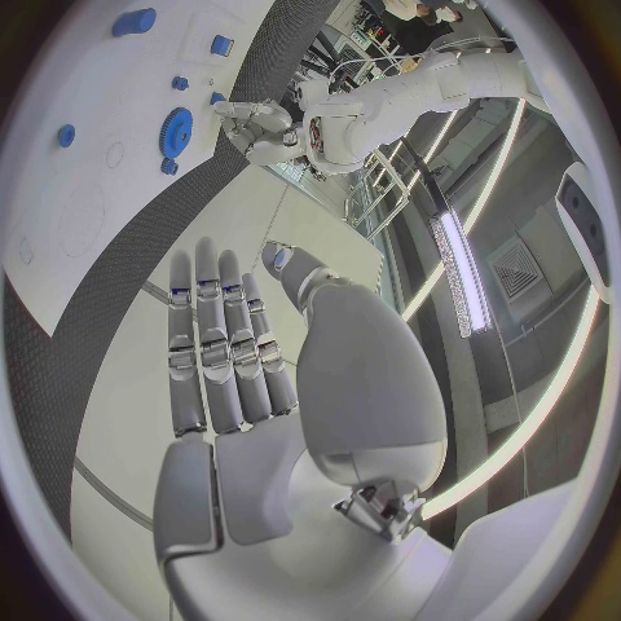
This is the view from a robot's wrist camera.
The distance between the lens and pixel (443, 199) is 0.5 m.
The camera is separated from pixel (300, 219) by 1.3 m.
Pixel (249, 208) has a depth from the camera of 1.2 m.
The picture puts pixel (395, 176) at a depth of 1.2 m.
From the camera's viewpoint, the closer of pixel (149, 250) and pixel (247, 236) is pixel (149, 250).
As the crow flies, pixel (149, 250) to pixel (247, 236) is 1.1 m.
